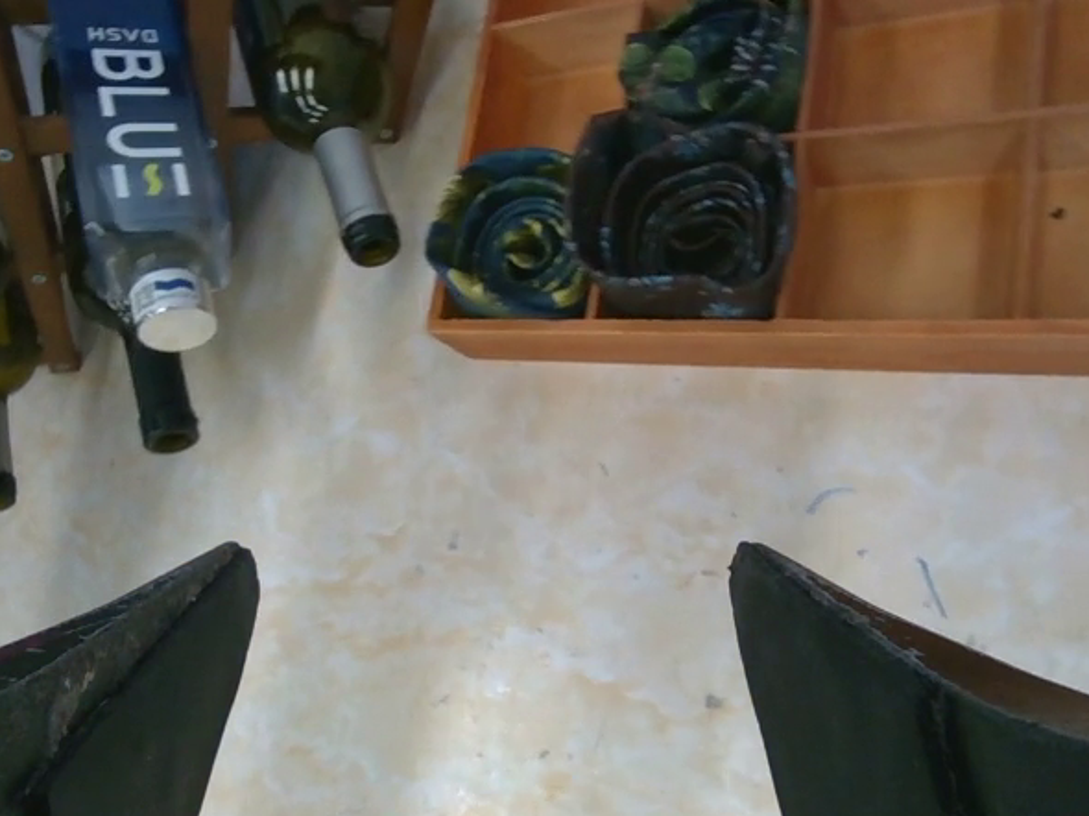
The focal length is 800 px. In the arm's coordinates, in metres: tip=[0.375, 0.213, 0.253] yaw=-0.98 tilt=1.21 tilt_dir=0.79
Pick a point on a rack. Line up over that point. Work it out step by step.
Rack: at (8, 130)
Where the gripper would land: (739, 634)
Gap right in the image ≈ -0.317 m
Gap up in the image ≈ 0.250 m
Image right, in the arm's axes = (cos(yaw), sin(yaw)) = (cos(-0.98), sin(-0.98)) = (0.557, -0.830)
Image up, in the arm's axes = (-sin(yaw), cos(yaw)) = (0.830, 0.557)
Move = gap right × image right + gap up × image up = -0.317 × (0.557, -0.830) + 0.250 × (0.830, 0.557) = (0.031, 0.402) m
Goal = tip + move = (0.375, 0.213) + (0.031, 0.402) = (0.406, 0.615) m
Length of the move = √(0.031² + 0.402²) = 0.403 m
Lined up to begin with (within 0.02 m)? 0.403 ≥ 0.02, so no
